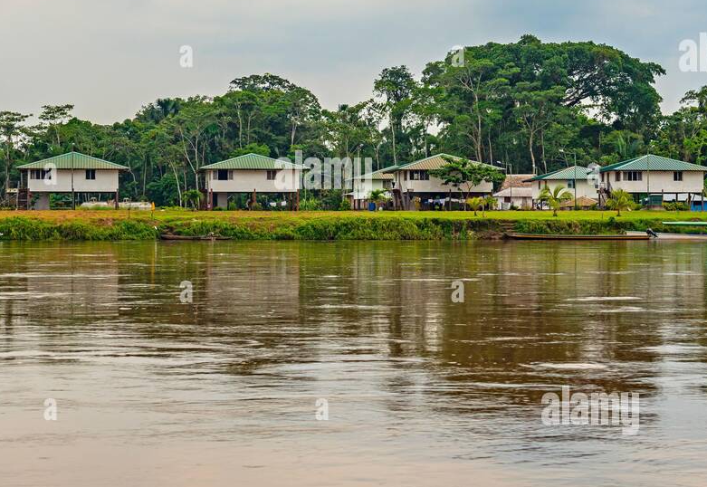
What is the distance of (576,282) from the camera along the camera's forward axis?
39.1 meters

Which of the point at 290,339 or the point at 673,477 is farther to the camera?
the point at 290,339

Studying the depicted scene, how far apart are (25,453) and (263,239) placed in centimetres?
6653

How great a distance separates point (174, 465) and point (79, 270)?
3390 cm

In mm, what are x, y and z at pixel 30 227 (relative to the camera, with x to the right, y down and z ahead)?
(-21763, -1061, 77766)

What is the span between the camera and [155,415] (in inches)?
591

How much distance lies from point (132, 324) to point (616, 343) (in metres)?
10.4

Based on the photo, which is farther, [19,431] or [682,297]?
[682,297]

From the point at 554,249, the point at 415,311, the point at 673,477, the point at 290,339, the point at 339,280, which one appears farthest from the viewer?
the point at 554,249

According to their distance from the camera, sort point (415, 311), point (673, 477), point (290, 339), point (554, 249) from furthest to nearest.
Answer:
point (554, 249)
point (415, 311)
point (290, 339)
point (673, 477)

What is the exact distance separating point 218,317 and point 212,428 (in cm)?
1326

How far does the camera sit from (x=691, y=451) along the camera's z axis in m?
13.2

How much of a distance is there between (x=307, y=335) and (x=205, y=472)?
1170cm

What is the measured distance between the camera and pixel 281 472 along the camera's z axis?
477 inches

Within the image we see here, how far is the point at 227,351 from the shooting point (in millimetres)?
21123

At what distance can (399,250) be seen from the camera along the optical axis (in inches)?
2549

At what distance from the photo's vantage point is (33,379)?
1785 cm

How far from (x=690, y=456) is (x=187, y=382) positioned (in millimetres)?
7768

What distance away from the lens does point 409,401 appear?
16.0 meters

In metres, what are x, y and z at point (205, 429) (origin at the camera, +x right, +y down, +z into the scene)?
(-1.79, 2.26, 14.13)

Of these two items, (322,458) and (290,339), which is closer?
(322,458)

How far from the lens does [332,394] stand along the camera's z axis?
654 inches

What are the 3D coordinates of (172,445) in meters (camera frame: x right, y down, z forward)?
(-2.07, 2.31, 13.30)
